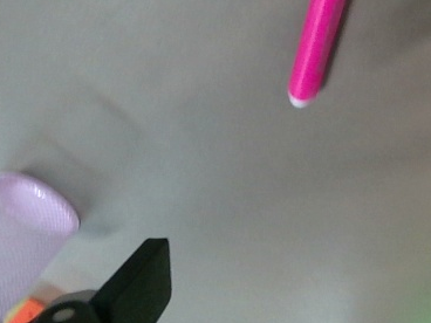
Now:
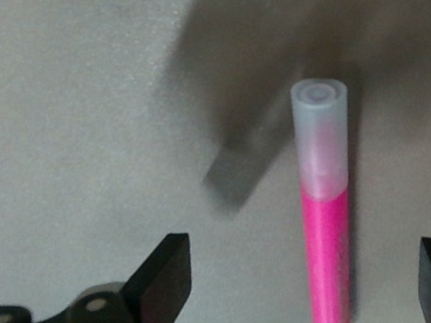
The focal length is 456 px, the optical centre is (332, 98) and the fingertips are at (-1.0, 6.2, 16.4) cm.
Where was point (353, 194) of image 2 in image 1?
out of view
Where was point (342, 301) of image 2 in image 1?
[325, 47]
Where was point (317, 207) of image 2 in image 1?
out of view
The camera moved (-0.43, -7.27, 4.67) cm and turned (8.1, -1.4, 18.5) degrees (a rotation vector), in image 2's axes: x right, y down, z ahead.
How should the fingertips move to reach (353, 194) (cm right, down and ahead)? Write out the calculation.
Match in image 1: out of view, so can't triangulate
Depth by eye ≈ 15.9 cm
Right of the camera = (x − centre x) × depth / focal length = (353 − 332) × 15.9 / 456 = 0.7 cm
Down from the camera = (y − centre y) × depth / focal length = (194 − 98) × 15.9 / 456 = 3.3 cm
From the fingertips = (right, down, depth) − fingertips = (0.7, 3.3, 15.9) − (-1.0, 6.2, 16.4) = (1.7, -2.9, -0.5) cm
If I closed now, would that point be between the fingertips? no
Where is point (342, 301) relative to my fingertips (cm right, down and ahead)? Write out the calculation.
Match in image 1: (325, 47)
Lens distortion: small
With the camera's turn undone = (325, 47) rotated by (-8.1, 1.4, -18.5) degrees = (331, 114)
Shift in y = 114 − 301 = -187 px
Pixels from centre = 114 − 98 = 16 px
Depth = (focal length × move down − pixels from centre × move ahead) / shift = (456 × (-7.27) − 16 × 4.67) / (-187) = (-3315.12 − 74.72) / (-187) = -3389.84 / (-187) = 18.1 cm
Right of the camera = (x − centre x) × depth / focal length = (342 − 332) × 18.1 / 456 = 0.4 cm
Down from the camera = (y − centre y) × depth / focal length = (301 − 98) × 18.1 / 456 = 8.1 cm
From the fingertips = (right, down, depth) − fingertips = (0.4, 8.1, 18.1) − (-1.0, 6.2, 16.4) = (1.4, 1.9, 1.7) cm
If I closed now, would that point be between the fingertips? no
